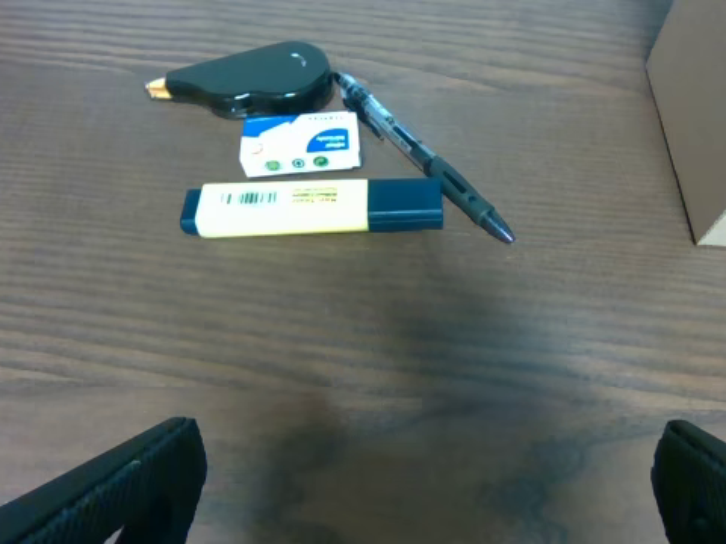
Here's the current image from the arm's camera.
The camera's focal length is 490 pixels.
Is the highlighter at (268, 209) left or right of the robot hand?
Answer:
left
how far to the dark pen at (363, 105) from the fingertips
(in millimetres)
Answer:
207
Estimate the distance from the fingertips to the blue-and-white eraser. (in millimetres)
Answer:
178
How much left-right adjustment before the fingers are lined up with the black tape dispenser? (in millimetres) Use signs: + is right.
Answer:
-81
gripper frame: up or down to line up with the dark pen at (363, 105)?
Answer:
up
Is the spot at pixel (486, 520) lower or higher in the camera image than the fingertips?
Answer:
Lower.
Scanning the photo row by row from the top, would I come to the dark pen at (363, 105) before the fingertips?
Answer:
Yes.
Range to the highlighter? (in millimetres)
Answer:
214
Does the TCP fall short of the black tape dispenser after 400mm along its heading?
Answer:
No.
